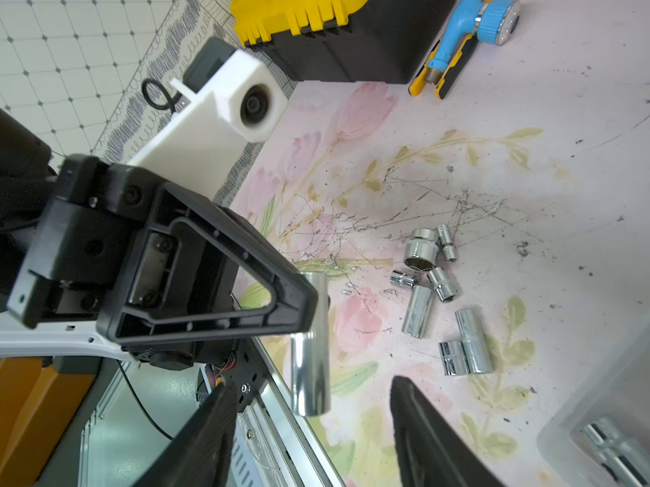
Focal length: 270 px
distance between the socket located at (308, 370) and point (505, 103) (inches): 13
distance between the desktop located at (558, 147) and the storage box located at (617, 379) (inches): 7
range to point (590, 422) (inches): 8
